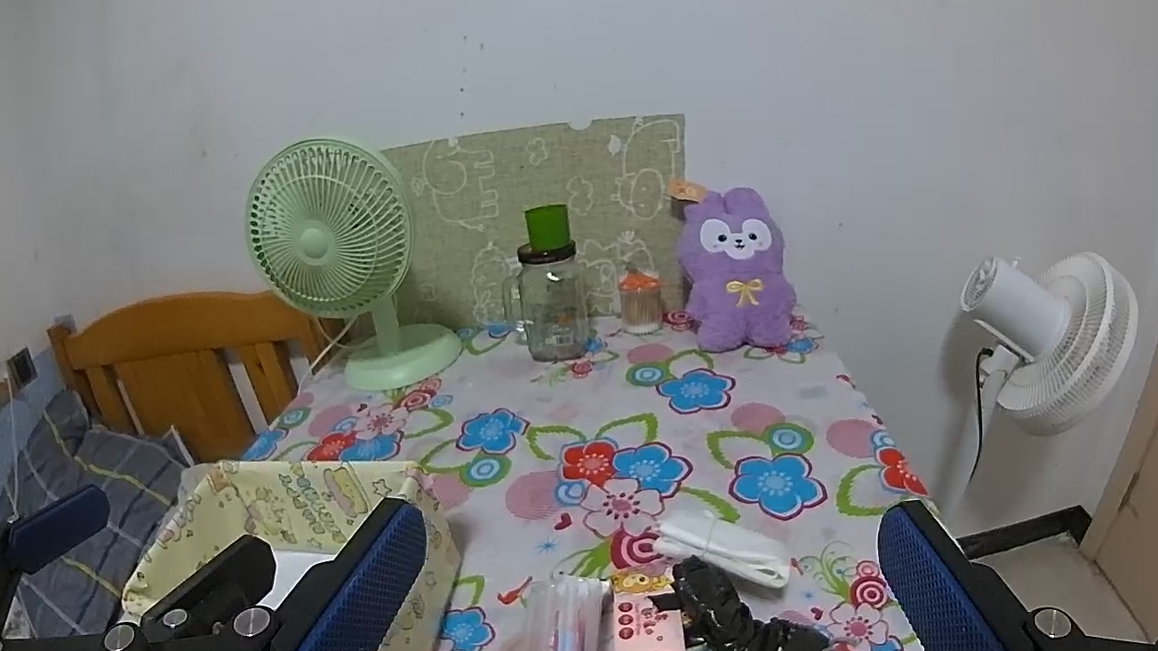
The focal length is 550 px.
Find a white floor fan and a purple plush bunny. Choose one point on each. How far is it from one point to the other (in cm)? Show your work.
White floor fan: at (1055, 343), depth ≈ 61.9 cm
Purple plush bunny: at (738, 271), depth ≈ 65.5 cm
Gap across the image ≈ 47.2 cm
Depth gap = 65.5 − 61.9 = 3.6 cm
Straight-line distance = √(gap across the image² + depth gap²) = √(47.2² + 3.6²) = 47.3 cm
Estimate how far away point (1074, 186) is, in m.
0.718
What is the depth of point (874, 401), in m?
0.885
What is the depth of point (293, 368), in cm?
81.1
